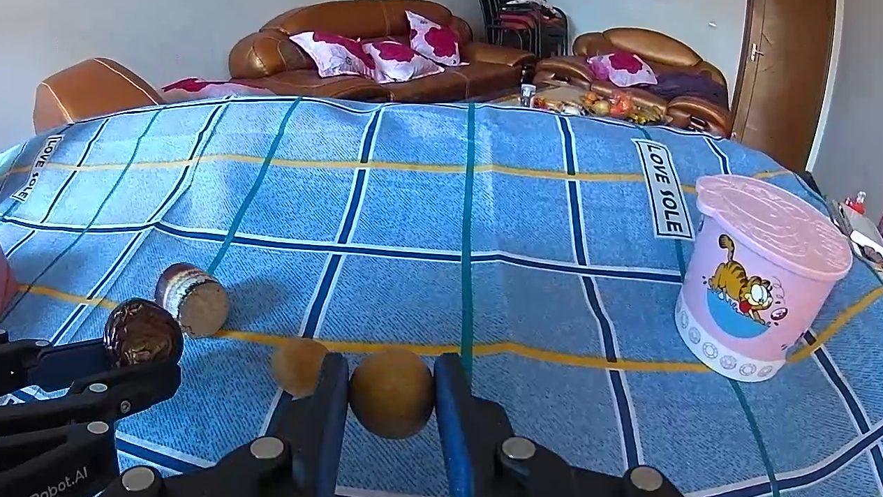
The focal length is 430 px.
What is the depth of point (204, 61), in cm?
217.9
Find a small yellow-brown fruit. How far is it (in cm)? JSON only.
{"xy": [391, 383], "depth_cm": 11.1}
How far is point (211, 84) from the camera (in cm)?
141.2
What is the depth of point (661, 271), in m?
0.243
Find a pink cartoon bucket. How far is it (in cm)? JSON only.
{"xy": [748, 282], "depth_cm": 14.7}
